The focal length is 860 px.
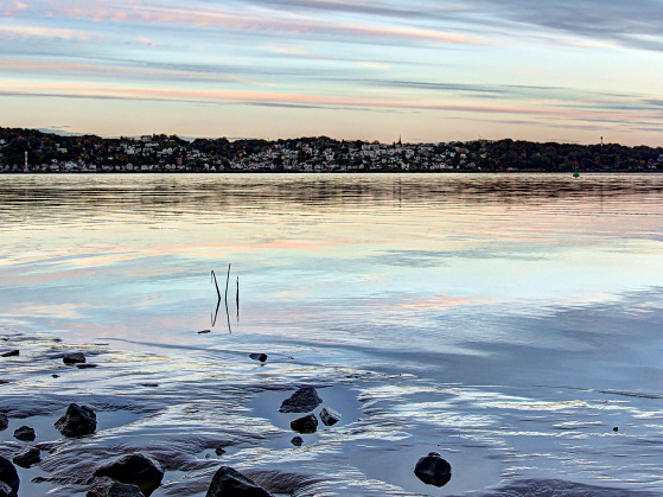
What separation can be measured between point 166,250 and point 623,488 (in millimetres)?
16485

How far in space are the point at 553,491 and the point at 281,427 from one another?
2.12 meters

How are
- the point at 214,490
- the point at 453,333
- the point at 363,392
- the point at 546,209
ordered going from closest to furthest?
the point at 214,490
the point at 363,392
the point at 453,333
the point at 546,209

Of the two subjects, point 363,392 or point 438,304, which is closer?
point 363,392

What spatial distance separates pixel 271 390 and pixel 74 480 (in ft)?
8.77

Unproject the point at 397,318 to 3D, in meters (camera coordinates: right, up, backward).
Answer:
(0.90, -0.97, -11.95)

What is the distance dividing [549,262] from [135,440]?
1432cm

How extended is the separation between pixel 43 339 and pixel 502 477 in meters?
6.25

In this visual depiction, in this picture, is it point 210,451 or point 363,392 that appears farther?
point 363,392

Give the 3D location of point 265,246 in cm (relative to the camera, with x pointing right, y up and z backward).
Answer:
(-174, 6, -2237)

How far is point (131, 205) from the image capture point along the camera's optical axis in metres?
41.1

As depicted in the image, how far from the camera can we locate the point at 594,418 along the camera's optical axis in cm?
717

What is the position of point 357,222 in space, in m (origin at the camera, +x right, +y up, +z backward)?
(0.92, 0.94, -31.88)

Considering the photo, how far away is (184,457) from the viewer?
19.1 ft

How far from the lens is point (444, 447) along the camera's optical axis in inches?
245

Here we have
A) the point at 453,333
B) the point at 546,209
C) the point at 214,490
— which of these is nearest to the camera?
the point at 214,490

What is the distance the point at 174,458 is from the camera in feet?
19.0

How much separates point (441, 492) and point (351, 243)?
18143mm

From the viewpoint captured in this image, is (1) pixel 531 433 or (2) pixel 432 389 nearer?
(1) pixel 531 433

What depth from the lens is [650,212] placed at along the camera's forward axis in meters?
36.5

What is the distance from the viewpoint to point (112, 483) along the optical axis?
489 centimetres

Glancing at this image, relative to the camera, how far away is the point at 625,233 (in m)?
27.0

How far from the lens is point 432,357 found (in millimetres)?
9452
